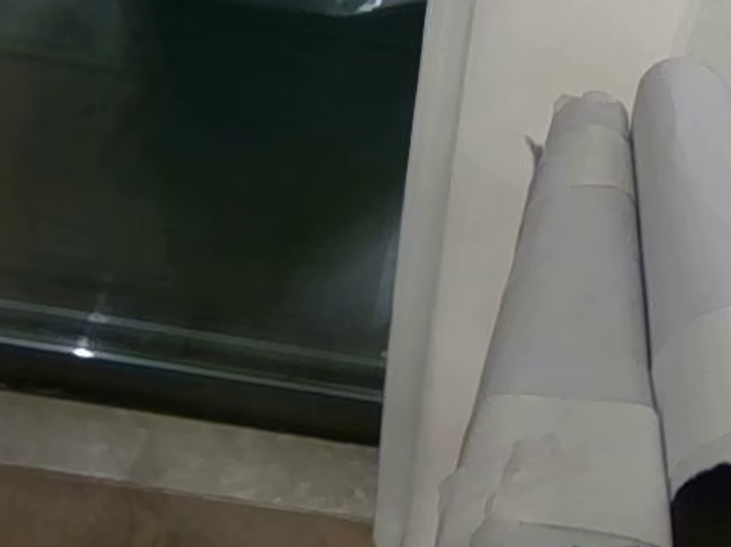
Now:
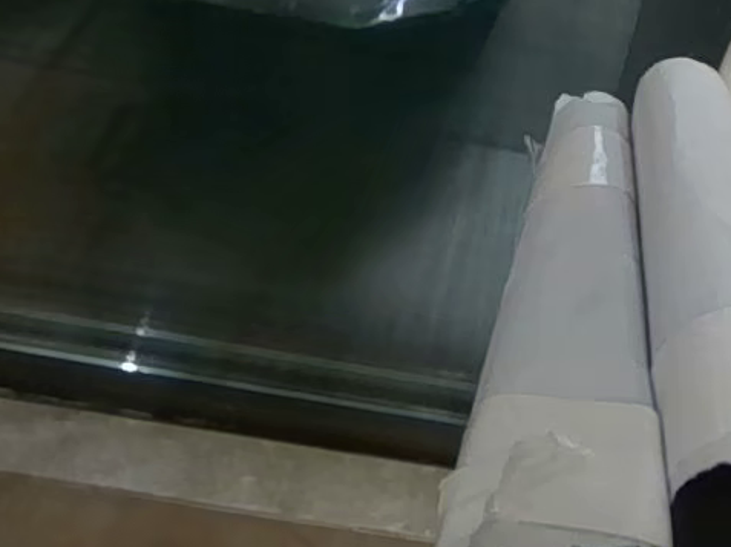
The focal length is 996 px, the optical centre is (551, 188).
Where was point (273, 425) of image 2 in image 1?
[126, 394]
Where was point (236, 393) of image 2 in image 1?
[87, 361]
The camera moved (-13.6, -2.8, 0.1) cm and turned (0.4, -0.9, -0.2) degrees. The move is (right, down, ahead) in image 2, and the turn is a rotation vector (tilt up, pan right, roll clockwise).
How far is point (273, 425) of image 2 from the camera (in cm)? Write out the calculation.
In image 1: (126, 394)
Lens distortion: small
Corrected for the turn = (126, 394) rotated by (-0.4, 0.9, 0.2) degrees = (143, 398)
Shift in x = 143 - 273 = -130 px
Pixels from centre = 143 - 551 = -408 px
Depth = (focal length * move right - pixels from centre * move ahead) / shift = (996 * (-13.6) - (-408) * 0.1) / (-130) = (-13545.6 - (-40.8)) / (-130) = -13504.8 / (-130) = 103.9 cm
